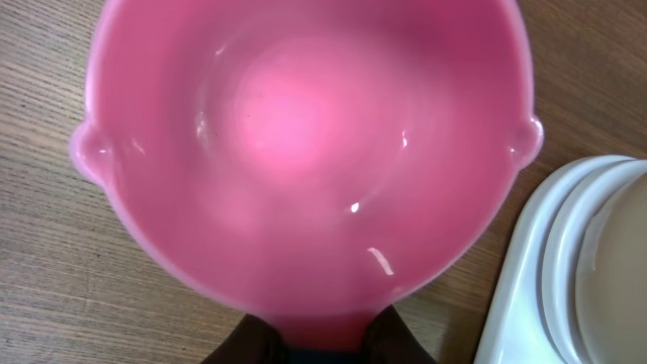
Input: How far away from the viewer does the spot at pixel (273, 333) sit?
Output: I'd estimate 7.2 cm.
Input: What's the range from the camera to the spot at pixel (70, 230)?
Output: Somewhere near 15.4 cm.
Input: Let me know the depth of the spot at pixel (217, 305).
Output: That's 17.1 cm.
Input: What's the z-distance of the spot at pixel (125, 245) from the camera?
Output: About 16.0 cm.
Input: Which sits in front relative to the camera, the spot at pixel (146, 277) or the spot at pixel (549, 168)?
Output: That would be the spot at pixel (146, 277).
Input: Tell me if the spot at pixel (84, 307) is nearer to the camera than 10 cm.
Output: nope
